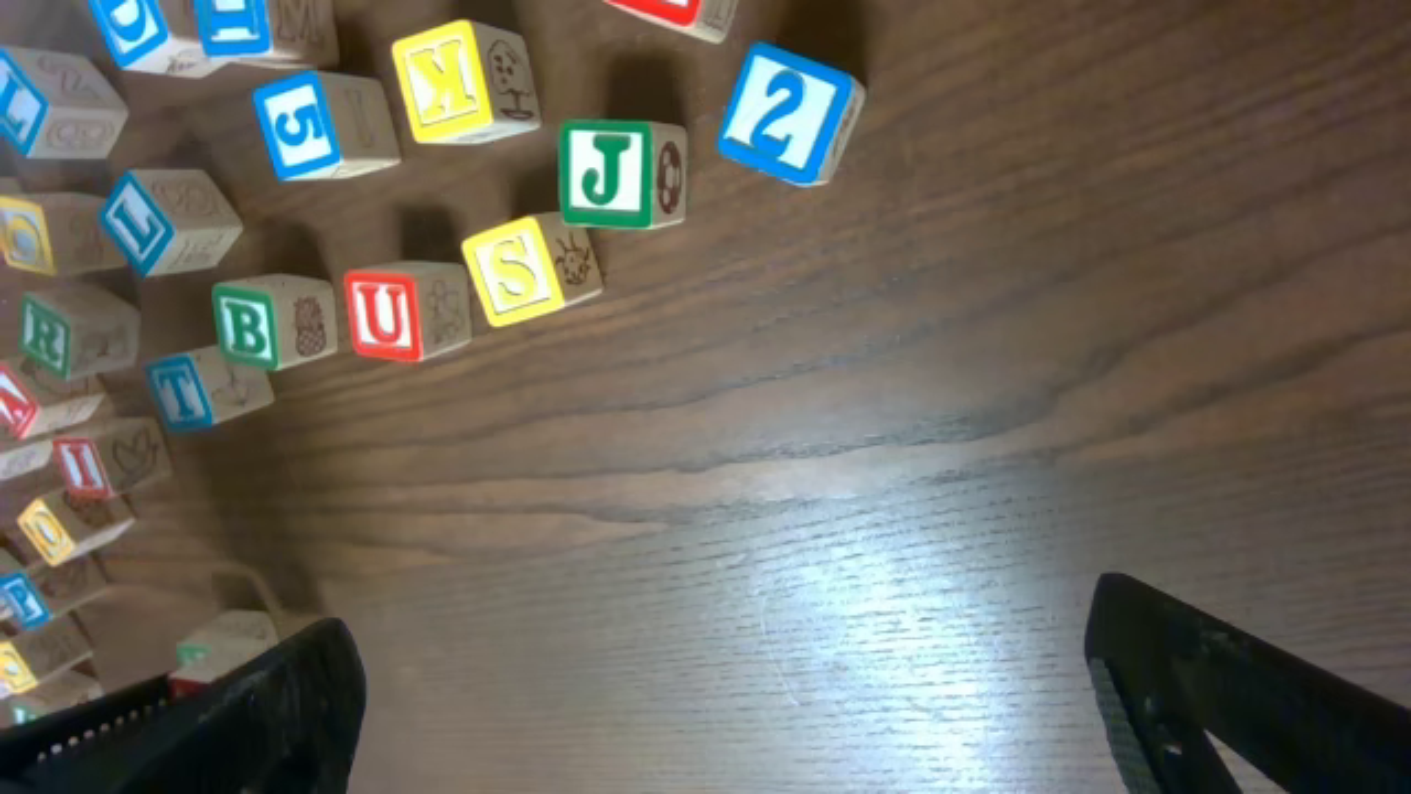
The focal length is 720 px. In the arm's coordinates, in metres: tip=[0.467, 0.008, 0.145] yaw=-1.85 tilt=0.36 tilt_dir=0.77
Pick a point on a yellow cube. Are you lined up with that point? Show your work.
Yellow cube: pixel (464, 62)
Where the gripper would land: (846, 389)
Gap right in the image ~ -0.112 m
Gap up in the image ~ 0.100 m
Image right, in the arm's axes = (cos(yaw), sin(yaw)) = (cos(-1.85), sin(-1.85)) = (-0.276, -0.961)
Image up, in the arm's axes = (-sin(yaw), cos(yaw)) = (0.961, -0.276)
Move = gap right * image right + gap up * image up = -0.112 * (-0.276, -0.961) + 0.100 * (0.961, -0.276) = (0.127, 0.080) m
Goal = tip + move = (0.467, 0.008) + (0.127, 0.080) = (0.594, 0.088) m
Length of the move = sqrt(0.127**2 + 0.080**2) = 0.150 m
Lined up (within 0.02 m)? 0.150 >= 0.02, so no
